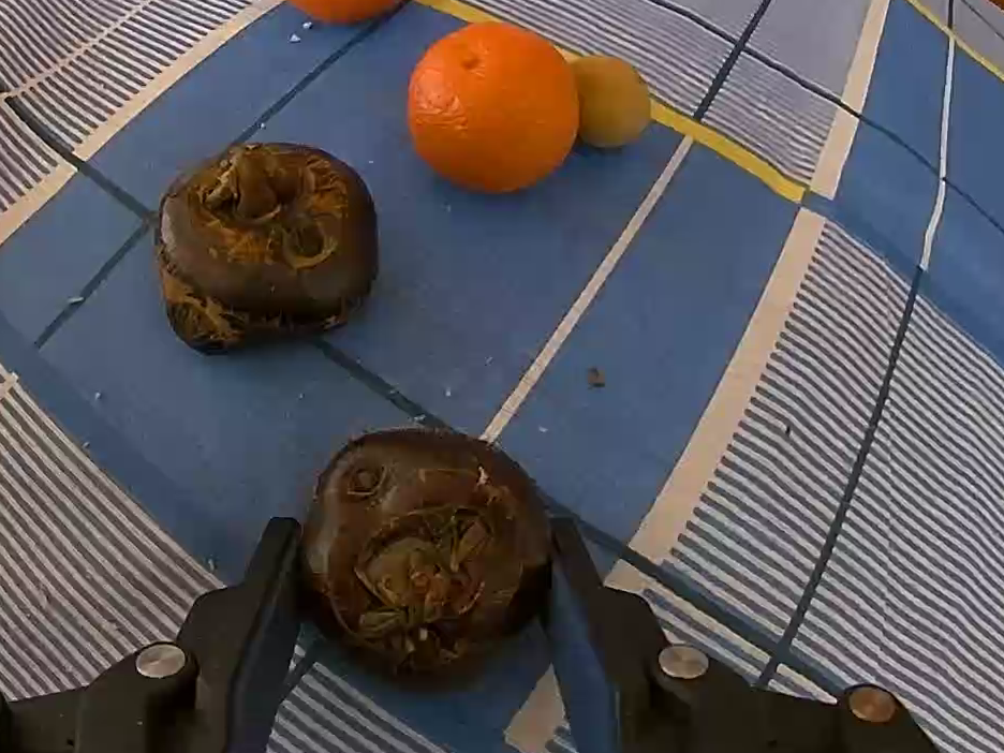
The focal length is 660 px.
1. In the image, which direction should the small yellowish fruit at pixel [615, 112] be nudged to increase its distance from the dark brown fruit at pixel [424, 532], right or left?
Right.
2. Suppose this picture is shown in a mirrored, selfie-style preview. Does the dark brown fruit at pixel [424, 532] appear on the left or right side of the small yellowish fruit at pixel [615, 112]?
Right.
